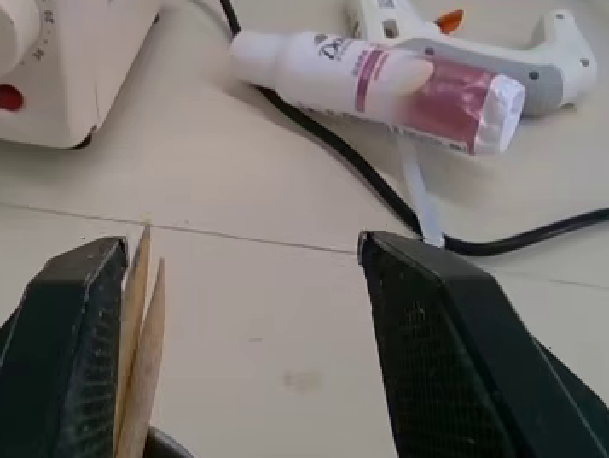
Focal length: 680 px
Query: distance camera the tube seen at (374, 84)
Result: Close to 30.9 centimetres.
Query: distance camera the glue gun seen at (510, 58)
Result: Close to 36.3 centimetres.
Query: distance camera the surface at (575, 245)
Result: Close to 31.8 centimetres.
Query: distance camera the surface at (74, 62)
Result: Close to 25.2 centimetres.
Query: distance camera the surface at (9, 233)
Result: Close to 27.7 centimetres.
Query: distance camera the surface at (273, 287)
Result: Close to 28.0 centimetres.
